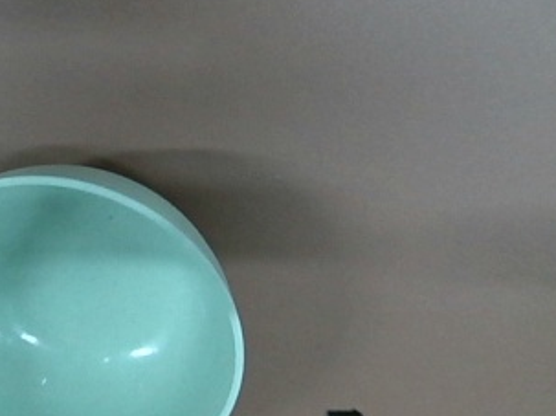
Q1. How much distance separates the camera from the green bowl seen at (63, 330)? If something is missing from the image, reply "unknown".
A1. approximately 30.1 cm

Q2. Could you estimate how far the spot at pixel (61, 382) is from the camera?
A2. approximately 30.2 cm

